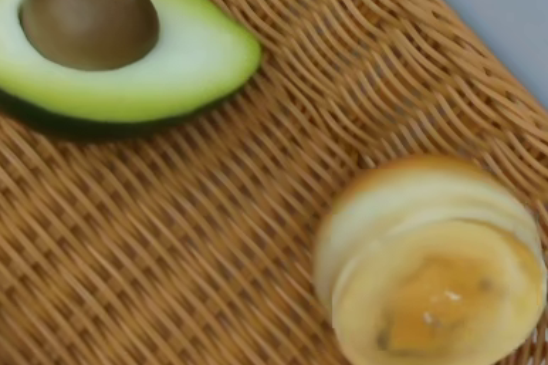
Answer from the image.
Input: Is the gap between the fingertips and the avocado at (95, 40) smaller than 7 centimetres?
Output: no
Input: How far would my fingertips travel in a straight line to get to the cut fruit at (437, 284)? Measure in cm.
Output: 12.2 centimetres
